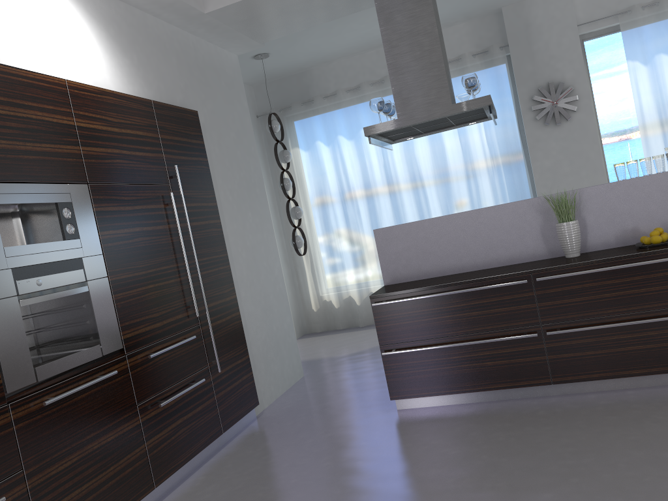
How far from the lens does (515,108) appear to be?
6.89 metres

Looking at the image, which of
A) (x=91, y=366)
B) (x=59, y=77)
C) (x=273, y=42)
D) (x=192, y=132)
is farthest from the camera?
(x=273, y=42)

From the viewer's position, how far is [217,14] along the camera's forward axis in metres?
4.55

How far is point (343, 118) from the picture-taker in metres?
7.50

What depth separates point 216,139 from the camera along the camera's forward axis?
4913mm

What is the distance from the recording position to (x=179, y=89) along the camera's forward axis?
14.7 feet

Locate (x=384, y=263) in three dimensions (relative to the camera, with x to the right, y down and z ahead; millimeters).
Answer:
(395, 104, 4521)

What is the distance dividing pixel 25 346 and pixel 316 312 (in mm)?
5334

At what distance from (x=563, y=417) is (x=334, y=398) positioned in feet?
6.30

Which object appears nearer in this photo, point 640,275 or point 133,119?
point 640,275

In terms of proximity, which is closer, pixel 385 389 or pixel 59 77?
pixel 59 77

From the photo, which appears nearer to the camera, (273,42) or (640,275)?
(640,275)

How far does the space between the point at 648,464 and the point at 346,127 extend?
5611mm

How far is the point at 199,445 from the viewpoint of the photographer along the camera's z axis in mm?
3826

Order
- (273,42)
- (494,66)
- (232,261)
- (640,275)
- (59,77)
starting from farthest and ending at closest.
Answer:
(494,66)
(273,42)
(232,261)
(640,275)
(59,77)

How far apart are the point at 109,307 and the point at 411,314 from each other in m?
1.96

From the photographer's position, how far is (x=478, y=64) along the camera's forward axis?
6.98 m

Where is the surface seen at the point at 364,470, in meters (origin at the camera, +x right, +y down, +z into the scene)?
(0.17, 1.24, 3.26)

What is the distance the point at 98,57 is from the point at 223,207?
1552 millimetres

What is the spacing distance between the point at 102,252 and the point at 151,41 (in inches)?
71.4

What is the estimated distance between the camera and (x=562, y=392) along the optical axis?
150 inches

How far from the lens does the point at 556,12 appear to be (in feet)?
21.5

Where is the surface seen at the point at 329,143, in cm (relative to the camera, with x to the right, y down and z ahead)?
(-6, -141, 759)
